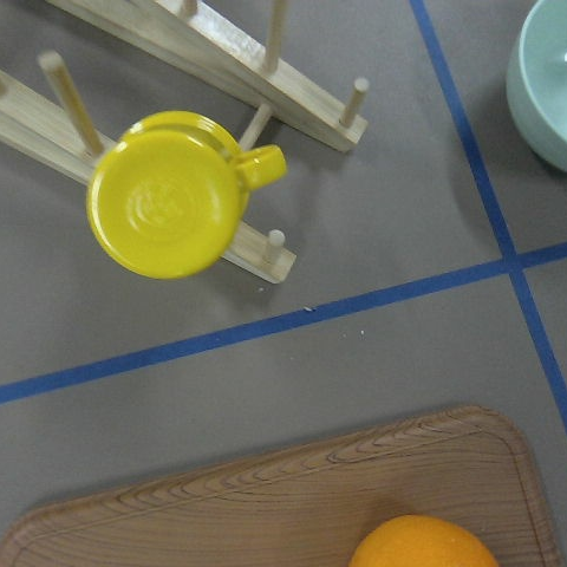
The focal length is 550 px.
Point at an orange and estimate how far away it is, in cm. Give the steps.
Location: (408, 540)
Edges: (362, 541), (480, 541)
Size in the image = 480 - 362 = 118 px
Physical size ~ 5.5 cm
Depth = focal length * physical size / size in the image = 550 * 5.5 / 118 = 25.6 cm
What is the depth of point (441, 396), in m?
0.32
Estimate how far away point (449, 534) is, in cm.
25.8
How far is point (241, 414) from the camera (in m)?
0.32
